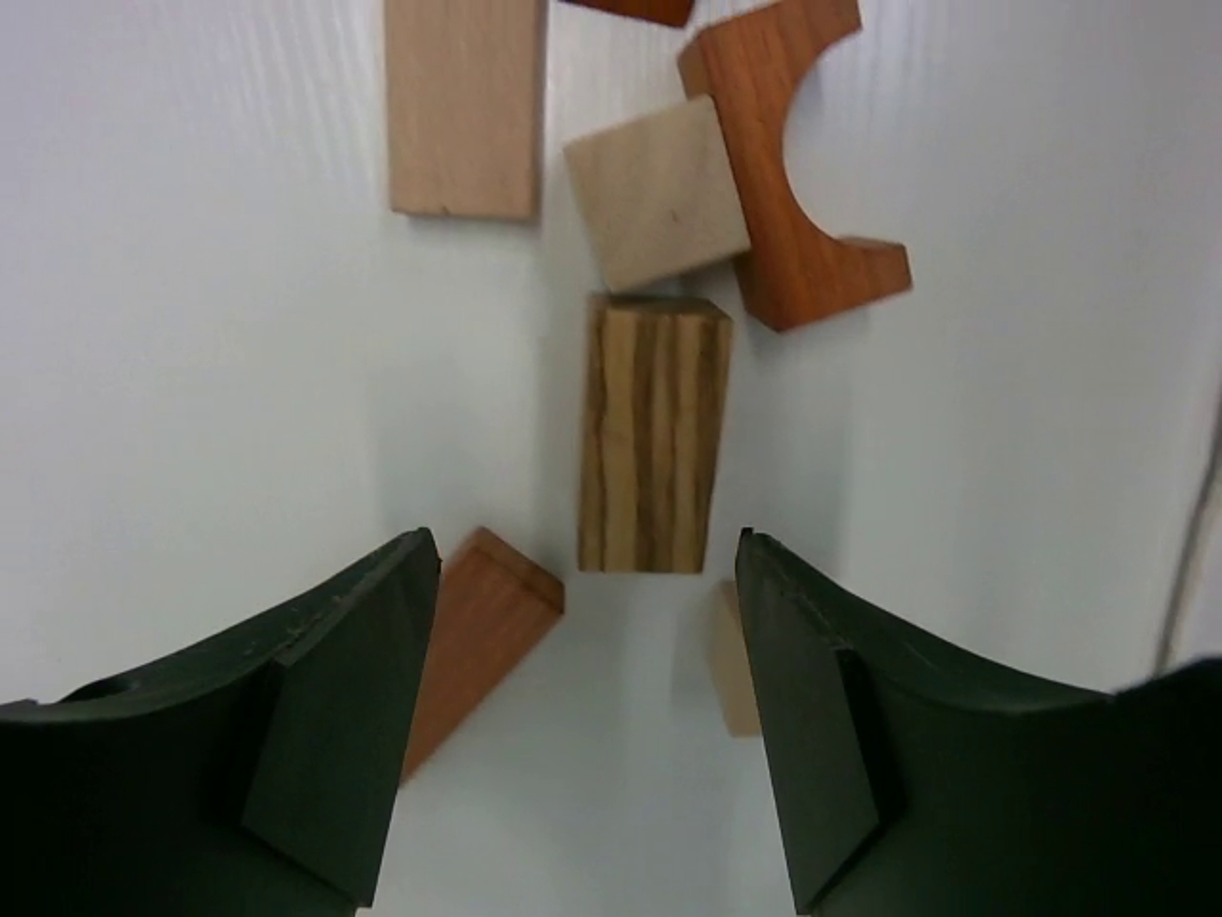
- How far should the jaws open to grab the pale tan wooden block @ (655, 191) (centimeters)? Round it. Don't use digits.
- three centimetres
